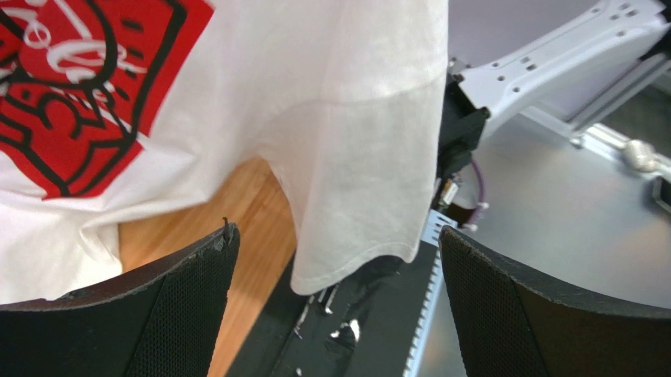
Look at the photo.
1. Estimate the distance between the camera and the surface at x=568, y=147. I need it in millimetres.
583
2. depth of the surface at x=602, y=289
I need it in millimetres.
448
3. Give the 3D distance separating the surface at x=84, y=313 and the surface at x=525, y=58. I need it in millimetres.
388
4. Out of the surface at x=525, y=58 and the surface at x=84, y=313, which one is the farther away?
surface at x=525, y=58
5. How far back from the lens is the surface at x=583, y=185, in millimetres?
543
